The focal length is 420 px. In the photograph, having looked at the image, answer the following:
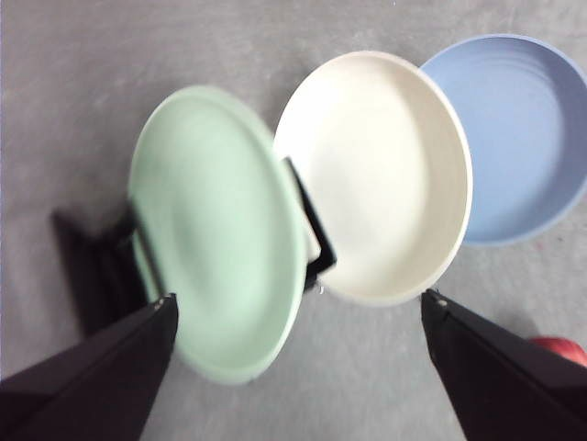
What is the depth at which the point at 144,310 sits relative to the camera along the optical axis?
0.382 ft

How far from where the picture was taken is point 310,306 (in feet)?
1.349

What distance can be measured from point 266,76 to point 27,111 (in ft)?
0.822

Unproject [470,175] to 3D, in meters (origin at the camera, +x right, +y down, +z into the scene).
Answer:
(0.112, -0.030, 0.275)

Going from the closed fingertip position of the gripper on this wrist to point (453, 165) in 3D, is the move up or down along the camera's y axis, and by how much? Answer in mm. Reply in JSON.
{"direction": "up", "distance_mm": 64}

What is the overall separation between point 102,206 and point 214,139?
0.539 feet

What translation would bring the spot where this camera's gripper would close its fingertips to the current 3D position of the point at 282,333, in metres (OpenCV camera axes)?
(-0.010, 0.042, 0.120)

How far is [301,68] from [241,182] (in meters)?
0.277

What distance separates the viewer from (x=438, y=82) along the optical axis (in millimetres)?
413

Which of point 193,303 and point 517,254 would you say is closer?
point 193,303

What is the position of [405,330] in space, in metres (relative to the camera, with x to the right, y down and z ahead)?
(0.108, 0.112, 0.427)

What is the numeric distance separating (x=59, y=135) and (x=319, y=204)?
26.3 cm

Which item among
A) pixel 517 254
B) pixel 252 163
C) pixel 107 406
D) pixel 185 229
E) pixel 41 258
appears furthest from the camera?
pixel 517 254

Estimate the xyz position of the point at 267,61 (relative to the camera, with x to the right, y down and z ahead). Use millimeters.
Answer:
(-40, -193, 503)

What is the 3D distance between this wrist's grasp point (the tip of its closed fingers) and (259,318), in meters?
0.158

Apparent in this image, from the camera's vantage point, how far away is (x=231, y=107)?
0.874 feet

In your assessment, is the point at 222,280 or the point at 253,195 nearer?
the point at 253,195

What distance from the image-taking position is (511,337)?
99 mm

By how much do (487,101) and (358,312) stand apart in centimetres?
24.1

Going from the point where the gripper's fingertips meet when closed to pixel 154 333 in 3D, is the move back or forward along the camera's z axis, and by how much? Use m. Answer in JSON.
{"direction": "back", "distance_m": 0.020}

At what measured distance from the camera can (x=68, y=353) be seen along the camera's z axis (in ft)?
0.303

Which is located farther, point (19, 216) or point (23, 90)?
point (23, 90)

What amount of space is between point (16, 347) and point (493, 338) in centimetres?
37.5

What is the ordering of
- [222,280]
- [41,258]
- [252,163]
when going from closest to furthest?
[252,163] < [222,280] < [41,258]

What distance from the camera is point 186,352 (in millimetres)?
325

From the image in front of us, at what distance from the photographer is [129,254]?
1.211 ft

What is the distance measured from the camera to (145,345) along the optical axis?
10.8cm
